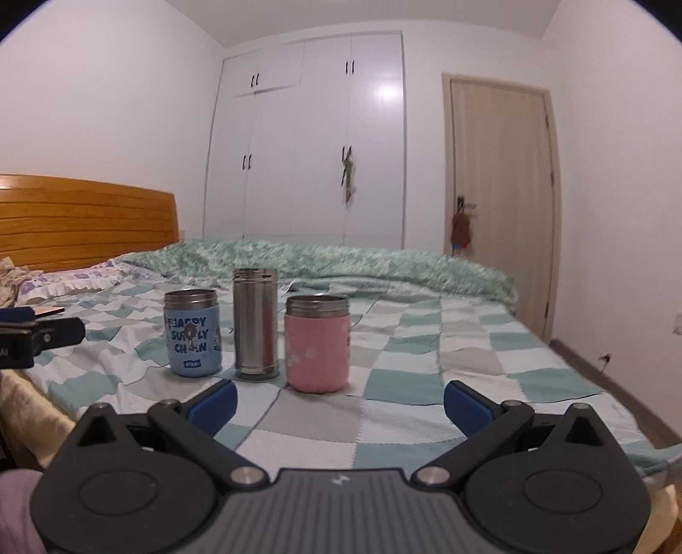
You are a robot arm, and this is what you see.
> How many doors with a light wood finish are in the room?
There is one light wood door.
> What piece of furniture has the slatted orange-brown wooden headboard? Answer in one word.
Bed
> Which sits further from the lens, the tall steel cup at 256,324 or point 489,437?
the tall steel cup at 256,324
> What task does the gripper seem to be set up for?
It seems to be getting ready to pick up or move one of the containers standing on the bed.
